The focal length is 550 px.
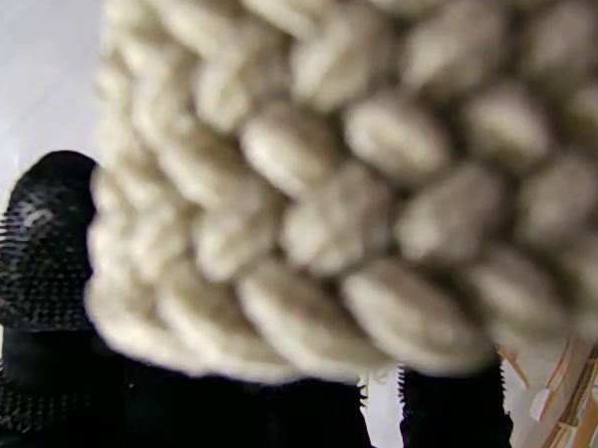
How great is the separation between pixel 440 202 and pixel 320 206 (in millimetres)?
12

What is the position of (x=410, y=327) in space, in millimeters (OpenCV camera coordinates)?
(11, 10, 55)

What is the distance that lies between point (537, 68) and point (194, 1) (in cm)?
3.7

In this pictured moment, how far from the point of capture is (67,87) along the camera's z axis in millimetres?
410

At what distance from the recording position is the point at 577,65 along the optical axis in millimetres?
54

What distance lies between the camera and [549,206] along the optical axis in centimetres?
5.5

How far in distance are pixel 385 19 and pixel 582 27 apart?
0.020 metres

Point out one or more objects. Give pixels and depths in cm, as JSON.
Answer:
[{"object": "rolled beige woven belt", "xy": [413, 112], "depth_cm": 5.4}]

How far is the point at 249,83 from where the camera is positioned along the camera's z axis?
0.057 metres

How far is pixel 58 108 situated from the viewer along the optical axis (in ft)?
1.344

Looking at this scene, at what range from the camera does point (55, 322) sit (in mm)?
91

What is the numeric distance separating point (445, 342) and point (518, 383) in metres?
0.813

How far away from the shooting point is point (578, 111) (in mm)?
54

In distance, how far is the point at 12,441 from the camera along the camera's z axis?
0.089m

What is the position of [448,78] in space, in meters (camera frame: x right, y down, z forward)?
(0.015, -0.015, 0.053)
